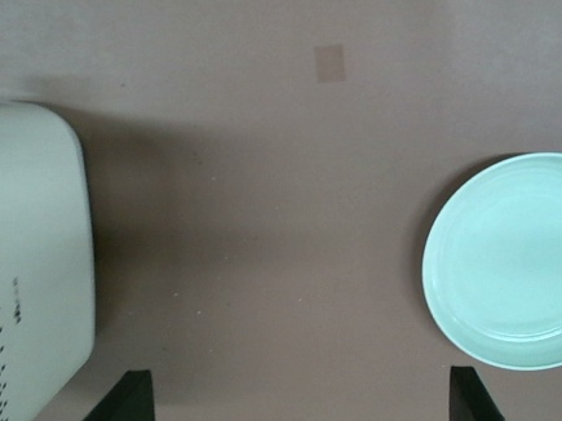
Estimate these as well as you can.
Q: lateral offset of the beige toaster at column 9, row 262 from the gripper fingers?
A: left 8 in
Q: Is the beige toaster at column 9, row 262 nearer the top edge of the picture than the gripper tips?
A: yes
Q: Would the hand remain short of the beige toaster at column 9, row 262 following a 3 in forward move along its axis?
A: yes
